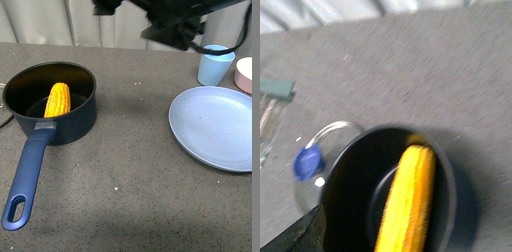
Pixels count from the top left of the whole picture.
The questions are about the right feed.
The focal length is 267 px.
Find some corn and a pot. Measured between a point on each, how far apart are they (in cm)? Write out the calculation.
Corn: pixel (403, 215), depth ≈ 28.4 cm
Pot: pixel (449, 182), depth ≈ 22.7 cm
Gap across the image ≈ 5.8 cm
Depth gap = 28.4 − 22.7 = 5.7 cm
Distance = √(gap across the image² + depth gap²) = √(5.8² + 5.7²) = 8.1 cm
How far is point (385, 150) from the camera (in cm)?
34.1
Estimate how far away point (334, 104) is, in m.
0.517
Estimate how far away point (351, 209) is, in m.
0.352
